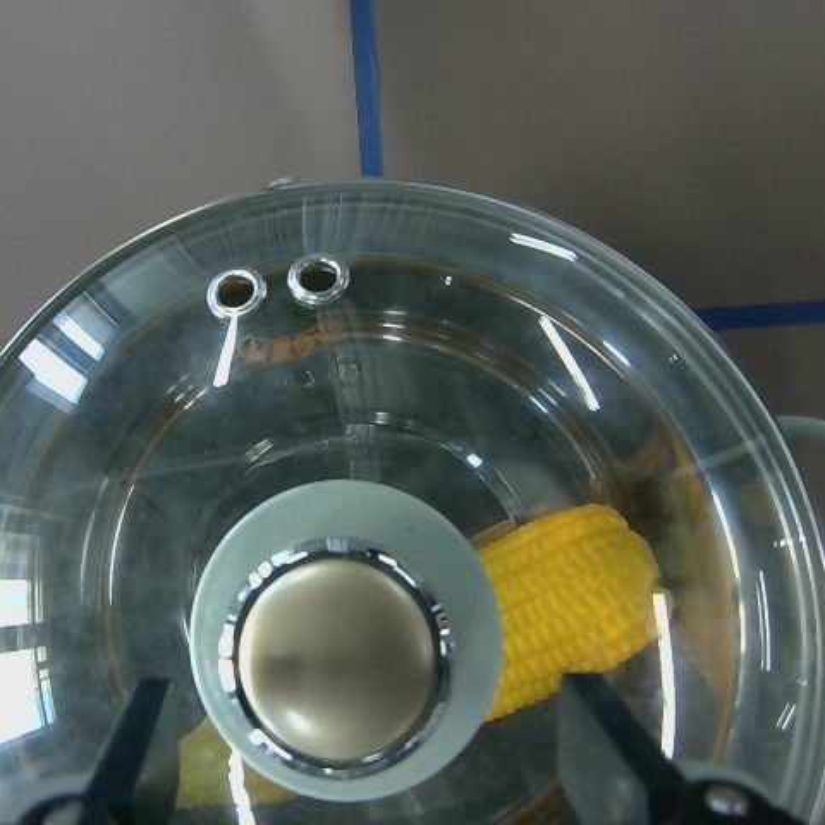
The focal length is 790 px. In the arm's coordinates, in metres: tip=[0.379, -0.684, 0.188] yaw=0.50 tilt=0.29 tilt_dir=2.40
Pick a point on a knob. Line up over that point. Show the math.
Knob: pixel (341, 653)
Spot straight below the gripper: (365, 706)
Offset right in the image ~ -0.004 m
Offset up in the image ~ 0.012 m
Image right, in the arm's axes = (cos(yaw), sin(yaw)) = (cos(0.50), sin(0.50)) = (0.878, 0.479)
Image up, in the arm's axes = (-sin(yaw), cos(yaw)) = (-0.479, 0.878)
Move = offset right * image right + offset up * image up = -0.004 * (0.878, 0.479) + 0.012 * (-0.479, 0.878) = (-0.009, 0.009) m
Goal = tip + move = (0.379, -0.684) + (-0.009, 0.009) = (0.370, -0.675) m
Length of the move = sqrt((-0.009)**2 + 0.009**2) = 0.013 m
Lined up before the move (within 0.02 m)? 0.013 < 0.02, so yes
